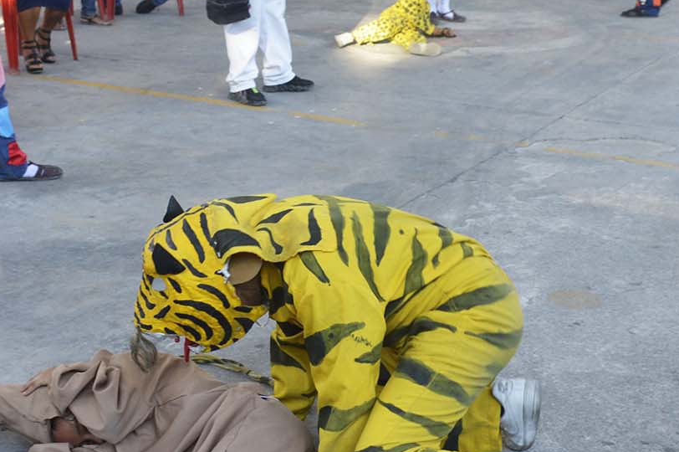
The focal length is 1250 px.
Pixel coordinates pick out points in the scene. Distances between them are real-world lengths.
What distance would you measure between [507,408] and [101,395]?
111cm

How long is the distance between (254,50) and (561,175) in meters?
2.28

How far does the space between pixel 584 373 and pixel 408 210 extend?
1.71 m

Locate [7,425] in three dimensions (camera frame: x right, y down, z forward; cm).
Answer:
(-94, 56, 353)

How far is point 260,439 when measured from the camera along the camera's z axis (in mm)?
3079

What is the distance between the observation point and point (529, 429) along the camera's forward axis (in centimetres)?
353

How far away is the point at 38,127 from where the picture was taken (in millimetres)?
7062

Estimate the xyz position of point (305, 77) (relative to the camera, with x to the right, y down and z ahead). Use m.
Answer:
(-0.22, -0.98, 8.29)

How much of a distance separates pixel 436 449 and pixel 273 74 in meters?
5.15

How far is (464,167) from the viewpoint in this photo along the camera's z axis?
6233 mm

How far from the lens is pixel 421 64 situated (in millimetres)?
8581

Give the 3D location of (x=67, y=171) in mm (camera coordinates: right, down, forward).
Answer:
(-1361, -273, 6251)

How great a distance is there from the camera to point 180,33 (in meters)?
9.81

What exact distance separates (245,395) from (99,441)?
1.51 ft

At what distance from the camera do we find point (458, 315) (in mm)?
3077

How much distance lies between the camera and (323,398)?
290 centimetres

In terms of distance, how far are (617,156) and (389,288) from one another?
12.3 ft

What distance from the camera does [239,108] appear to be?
7.47 meters
